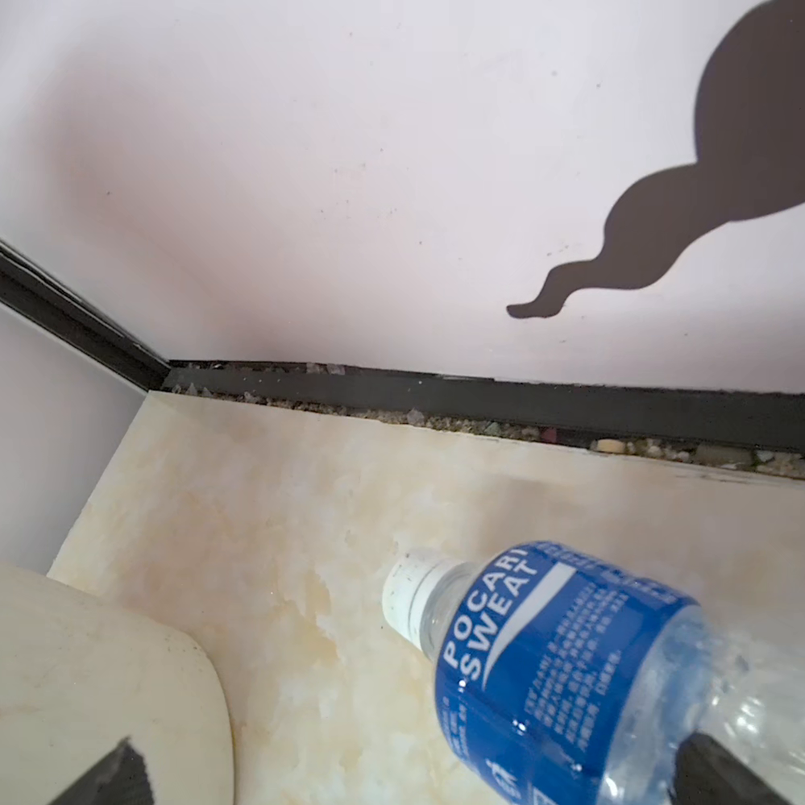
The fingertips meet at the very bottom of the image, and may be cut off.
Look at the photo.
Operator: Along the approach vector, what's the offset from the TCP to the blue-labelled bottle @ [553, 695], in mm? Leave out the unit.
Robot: 21
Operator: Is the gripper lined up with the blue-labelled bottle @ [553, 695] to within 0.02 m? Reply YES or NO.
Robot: NO
